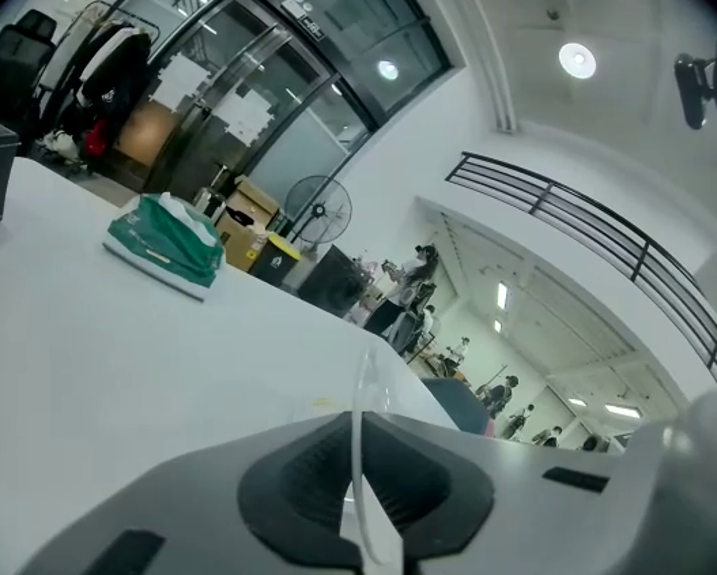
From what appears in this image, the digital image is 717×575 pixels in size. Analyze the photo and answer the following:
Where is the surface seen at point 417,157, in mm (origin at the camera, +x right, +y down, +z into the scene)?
(890, -2007, 2874)

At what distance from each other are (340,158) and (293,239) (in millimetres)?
1350

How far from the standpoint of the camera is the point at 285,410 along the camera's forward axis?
198mm

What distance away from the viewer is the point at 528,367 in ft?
12.90

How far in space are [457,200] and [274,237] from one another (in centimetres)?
260.7

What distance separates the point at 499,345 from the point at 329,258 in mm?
4745

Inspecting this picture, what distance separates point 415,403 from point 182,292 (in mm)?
555

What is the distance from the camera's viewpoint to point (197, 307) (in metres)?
0.23

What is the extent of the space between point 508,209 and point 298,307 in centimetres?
305.4

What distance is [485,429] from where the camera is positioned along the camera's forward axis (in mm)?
650

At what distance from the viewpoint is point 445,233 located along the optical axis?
162.44 inches

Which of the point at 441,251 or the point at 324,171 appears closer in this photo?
the point at 324,171

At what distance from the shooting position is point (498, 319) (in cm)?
465.8

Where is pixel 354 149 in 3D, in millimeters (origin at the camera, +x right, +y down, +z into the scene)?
(-50, -1986, 2699)

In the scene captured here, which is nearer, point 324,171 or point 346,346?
point 346,346

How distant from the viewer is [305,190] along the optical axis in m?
2.69

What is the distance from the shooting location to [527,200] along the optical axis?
2.37 meters

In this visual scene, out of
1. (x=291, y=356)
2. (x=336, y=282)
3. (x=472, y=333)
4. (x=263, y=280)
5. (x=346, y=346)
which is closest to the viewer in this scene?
(x=291, y=356)

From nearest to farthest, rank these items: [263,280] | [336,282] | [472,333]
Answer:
[263,280] → [336,282] → [472,333]

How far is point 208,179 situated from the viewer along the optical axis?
1.95 metres

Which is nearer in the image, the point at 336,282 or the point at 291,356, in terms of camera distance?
the point at 291,356

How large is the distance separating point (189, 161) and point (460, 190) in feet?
11.77

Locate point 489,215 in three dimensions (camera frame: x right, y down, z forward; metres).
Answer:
(1.752, -0.998, 2.483)
